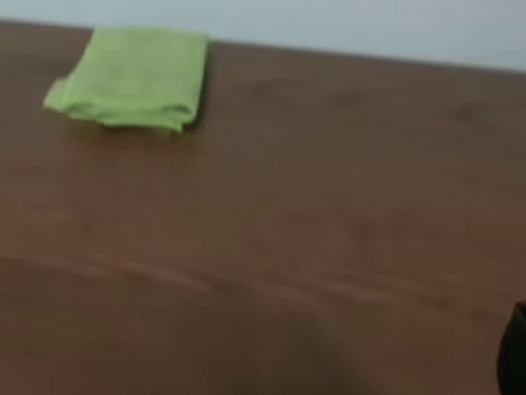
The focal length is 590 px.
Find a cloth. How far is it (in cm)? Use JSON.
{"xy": [133, 82], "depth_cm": 52.8}
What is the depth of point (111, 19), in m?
0.694
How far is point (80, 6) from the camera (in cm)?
69.1
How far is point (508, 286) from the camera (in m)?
0.390
